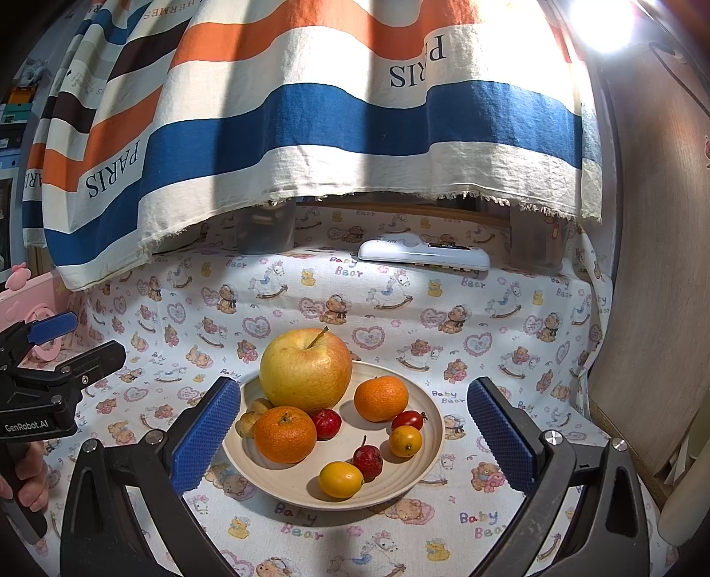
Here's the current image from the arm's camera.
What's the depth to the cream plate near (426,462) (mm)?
178 mm.
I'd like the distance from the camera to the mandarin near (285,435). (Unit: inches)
7.0 in.
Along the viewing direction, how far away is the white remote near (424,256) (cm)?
26.7 cm.
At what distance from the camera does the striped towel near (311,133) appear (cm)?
20.0 cm.
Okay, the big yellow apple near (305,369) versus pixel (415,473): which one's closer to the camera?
Pixel (415,473).
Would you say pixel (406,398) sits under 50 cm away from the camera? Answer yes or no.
Yes.
